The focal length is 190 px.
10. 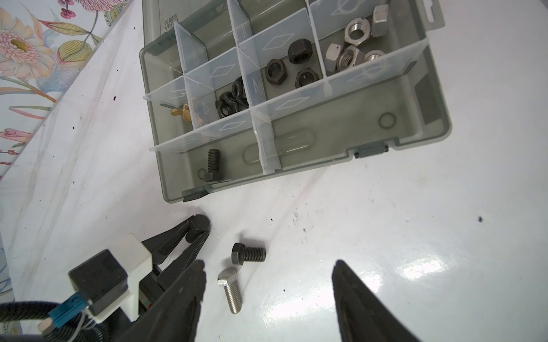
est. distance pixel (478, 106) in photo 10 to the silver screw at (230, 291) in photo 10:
0.323m.
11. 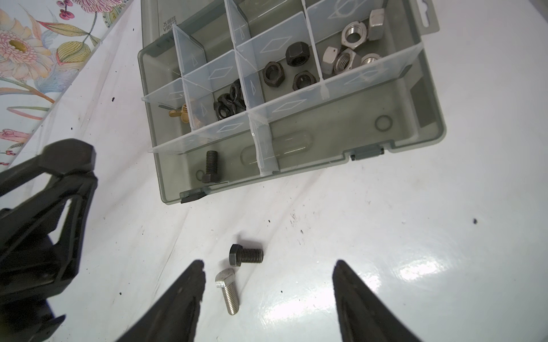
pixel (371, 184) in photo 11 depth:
0.203m.
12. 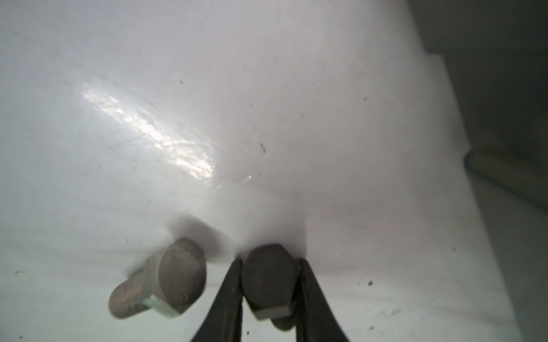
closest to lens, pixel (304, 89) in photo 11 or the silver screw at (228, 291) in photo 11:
Pixel (304, 89) in photo 11.
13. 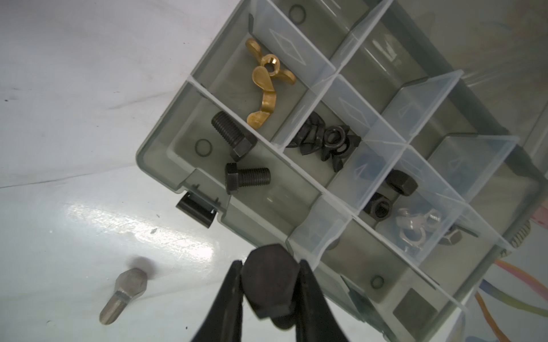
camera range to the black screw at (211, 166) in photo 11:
0.252m.
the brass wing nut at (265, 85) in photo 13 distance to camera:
0.165m.
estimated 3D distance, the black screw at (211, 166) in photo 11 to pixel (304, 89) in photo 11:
0.150m.
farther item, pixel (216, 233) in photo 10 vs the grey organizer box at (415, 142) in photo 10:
Pixel (216, 233) in photo 10.
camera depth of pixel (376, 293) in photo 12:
0.105m.
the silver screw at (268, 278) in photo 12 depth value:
0.077m.
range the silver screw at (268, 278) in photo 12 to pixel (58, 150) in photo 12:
0.089m.
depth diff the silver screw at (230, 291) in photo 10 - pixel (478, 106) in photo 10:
0.080m.
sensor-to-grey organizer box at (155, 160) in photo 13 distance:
0.138m.
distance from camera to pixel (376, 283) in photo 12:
0.102m.
